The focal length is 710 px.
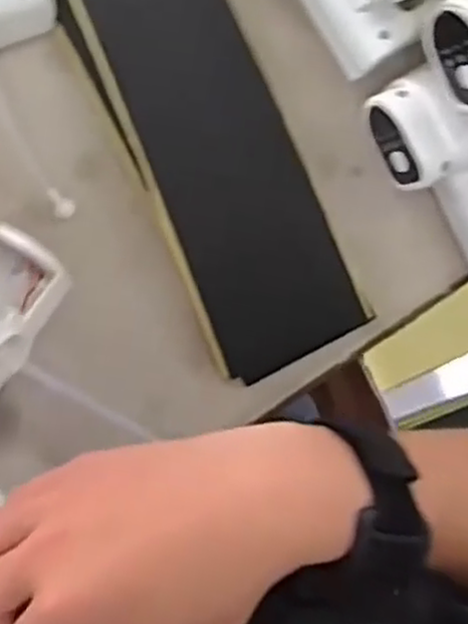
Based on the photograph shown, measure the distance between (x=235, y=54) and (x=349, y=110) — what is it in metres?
0.09

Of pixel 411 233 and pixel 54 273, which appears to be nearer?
pixel 54 273

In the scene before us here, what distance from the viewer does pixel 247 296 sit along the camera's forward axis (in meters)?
0.46

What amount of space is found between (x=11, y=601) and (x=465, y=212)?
0.33 meters

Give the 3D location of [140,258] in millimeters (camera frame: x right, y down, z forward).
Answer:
(-60, -35, 449)

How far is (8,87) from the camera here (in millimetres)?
415

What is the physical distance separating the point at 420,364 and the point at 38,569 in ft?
2.87

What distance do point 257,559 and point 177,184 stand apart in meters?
0.23

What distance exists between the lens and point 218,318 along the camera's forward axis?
0.46 meters

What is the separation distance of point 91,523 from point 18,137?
0.24 meters

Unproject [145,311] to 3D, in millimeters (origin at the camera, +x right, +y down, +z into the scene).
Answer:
(-57, -2, 454)

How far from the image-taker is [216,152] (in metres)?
0.44

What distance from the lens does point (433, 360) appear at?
108.0cm

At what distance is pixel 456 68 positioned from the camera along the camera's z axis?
0.38 m

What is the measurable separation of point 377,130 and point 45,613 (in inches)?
12.66

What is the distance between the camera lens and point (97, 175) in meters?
0.44

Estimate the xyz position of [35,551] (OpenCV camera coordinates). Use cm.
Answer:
(-7.7, 8.9, 29.0)

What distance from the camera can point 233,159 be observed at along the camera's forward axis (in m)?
0.44

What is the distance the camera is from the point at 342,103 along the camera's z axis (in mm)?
465
